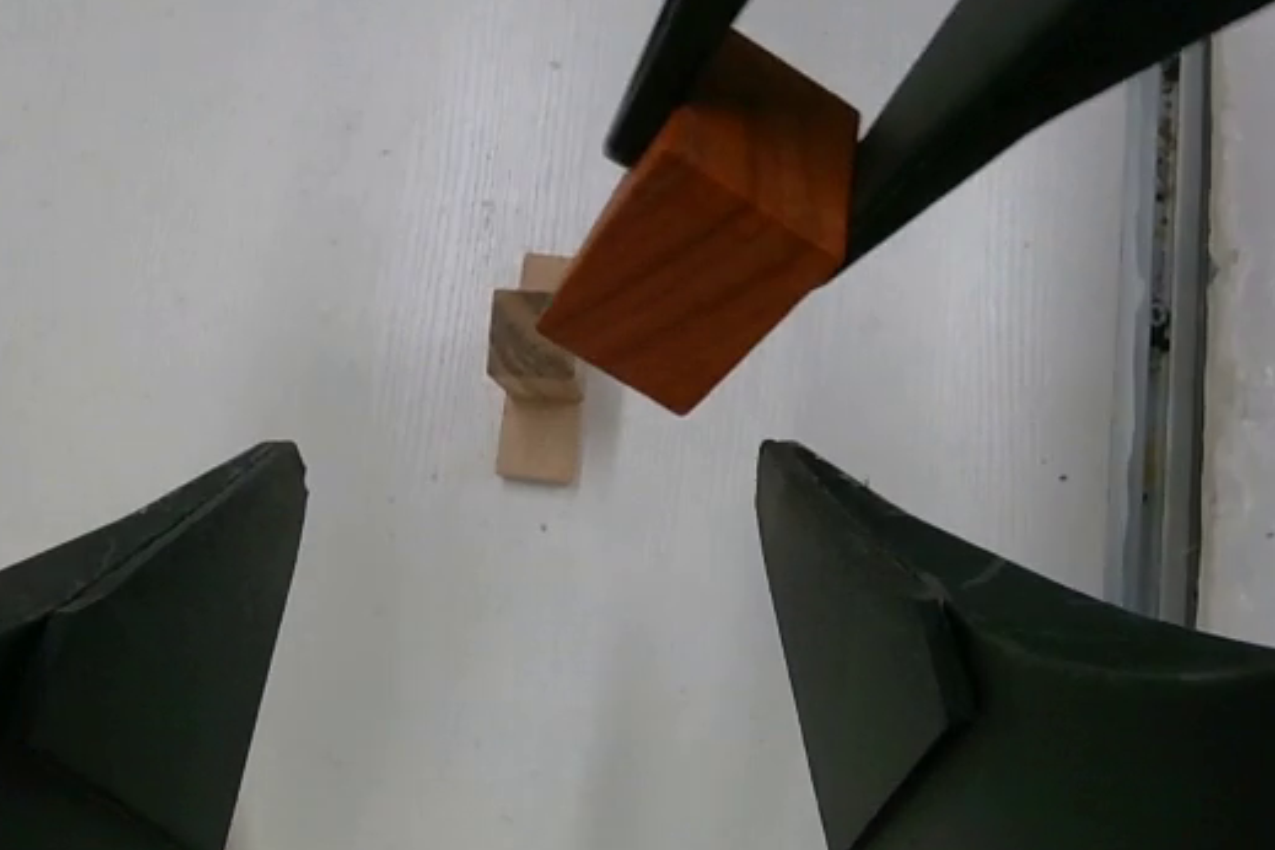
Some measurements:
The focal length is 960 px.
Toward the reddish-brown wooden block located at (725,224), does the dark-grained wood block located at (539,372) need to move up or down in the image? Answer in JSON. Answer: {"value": "up"}
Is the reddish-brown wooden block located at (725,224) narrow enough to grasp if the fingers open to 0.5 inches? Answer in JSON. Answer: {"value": false}
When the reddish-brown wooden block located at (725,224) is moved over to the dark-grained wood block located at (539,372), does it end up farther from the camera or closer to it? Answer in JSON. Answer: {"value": "farther"}
